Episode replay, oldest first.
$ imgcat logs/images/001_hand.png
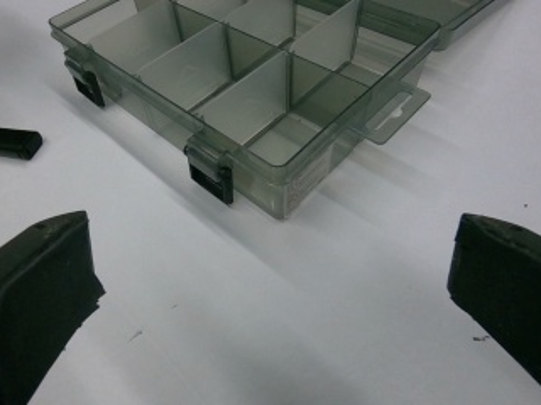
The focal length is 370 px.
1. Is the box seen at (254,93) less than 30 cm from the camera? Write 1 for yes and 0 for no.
1
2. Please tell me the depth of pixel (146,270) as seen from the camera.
16 cm
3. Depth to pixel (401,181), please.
19 cm
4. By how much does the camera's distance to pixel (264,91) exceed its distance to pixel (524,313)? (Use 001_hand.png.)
11 cm
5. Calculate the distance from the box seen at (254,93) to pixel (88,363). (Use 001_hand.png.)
14 cm
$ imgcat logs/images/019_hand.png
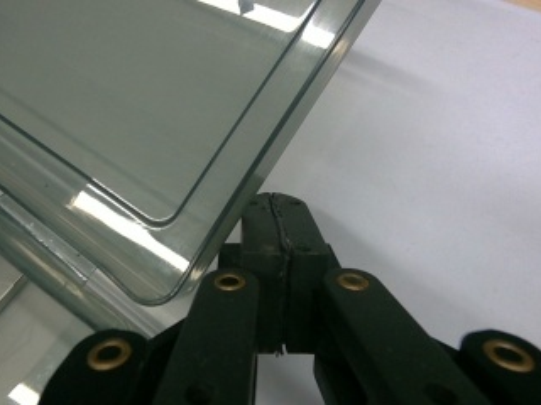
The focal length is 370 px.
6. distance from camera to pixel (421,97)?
14 cm
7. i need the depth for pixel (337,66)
13 cm
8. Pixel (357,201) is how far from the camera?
12 cm
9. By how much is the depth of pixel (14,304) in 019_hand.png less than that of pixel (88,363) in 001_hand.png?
4 cm
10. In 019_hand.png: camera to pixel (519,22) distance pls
15 cm
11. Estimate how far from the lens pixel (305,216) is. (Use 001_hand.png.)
18 cm
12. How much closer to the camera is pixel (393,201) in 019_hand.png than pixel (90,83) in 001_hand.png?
9 cm
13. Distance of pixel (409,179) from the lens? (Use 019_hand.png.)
12 cm
